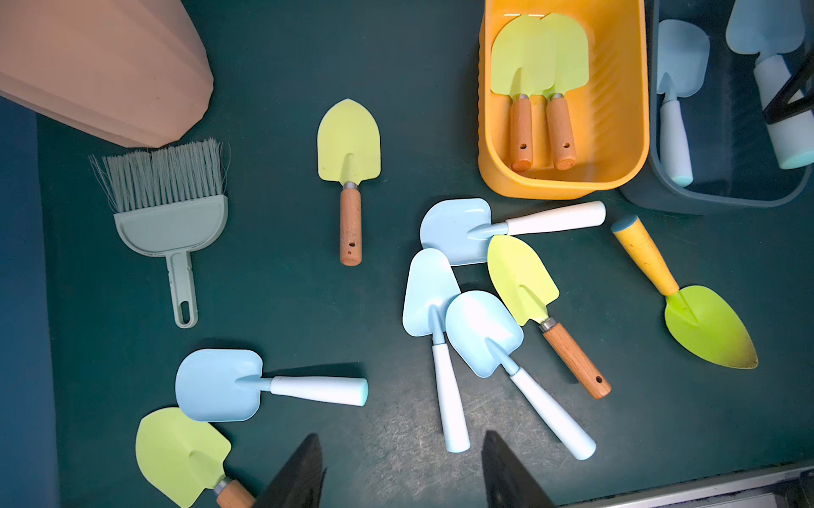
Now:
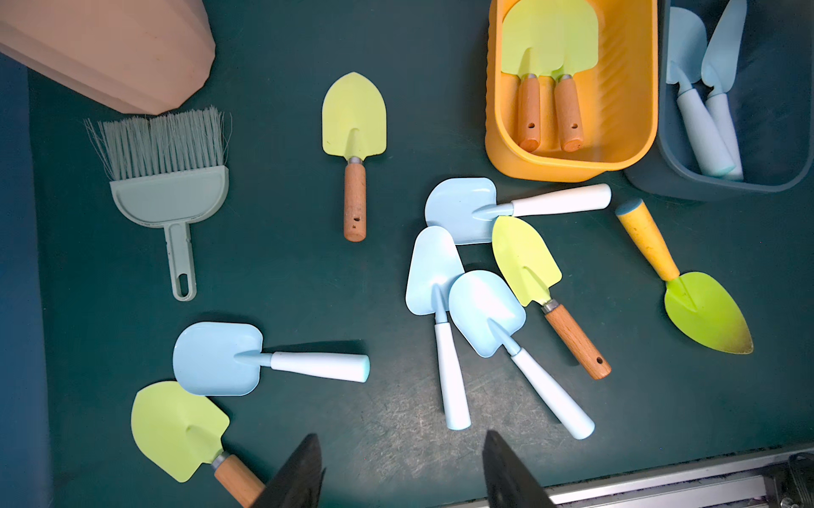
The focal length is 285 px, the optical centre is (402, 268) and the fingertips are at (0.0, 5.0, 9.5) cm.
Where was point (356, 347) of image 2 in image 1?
[354, 370]
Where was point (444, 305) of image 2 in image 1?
[441, 326]
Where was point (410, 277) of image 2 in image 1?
[406, 299]
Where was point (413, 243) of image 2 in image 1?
[409, 265]
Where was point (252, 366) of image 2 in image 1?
[252, 391]
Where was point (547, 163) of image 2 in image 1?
[538, 185]
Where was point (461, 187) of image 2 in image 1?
[455, 208]
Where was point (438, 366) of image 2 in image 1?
[436, 387]
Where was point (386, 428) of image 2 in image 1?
[386, 450]
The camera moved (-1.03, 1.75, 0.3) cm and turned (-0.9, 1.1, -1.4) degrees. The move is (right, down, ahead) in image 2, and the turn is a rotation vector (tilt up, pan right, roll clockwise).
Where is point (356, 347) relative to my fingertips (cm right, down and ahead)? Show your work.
Match in image 1: (354, 370)
Lens distortion: small, but non-square pixels can throw off triangulation
Depth ≈ 31.5 cm
Right of the camera ≈ -5.1 cm
Down from the camera ≈ 8.2 cm
Offset = (right, down, depth) - fingertips = (-5.1, 8.2, 31.5) - (0.0, 5.0, 9.5) = (-5.1, 3.2, 22.0) cm
If I closed now, would that point be between the fingertips? no
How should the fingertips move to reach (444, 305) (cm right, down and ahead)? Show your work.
Match in image 1: (441, 326)
Lens distortion: small, but non-square pixels can throw off triangulation
Depth ≈ 31.3 cm
Right of the camera ≈ 4.7 cm
Down from the camera ≈ 3.9 cm
Offset = (right, down, depth) - fingertips = (4.7, 3.9, 31.3) - (0.0, 5.0, 9.5) = (4.7, -1.1, 21.8) cm
If I closed now, would that point be between the fingertips? no
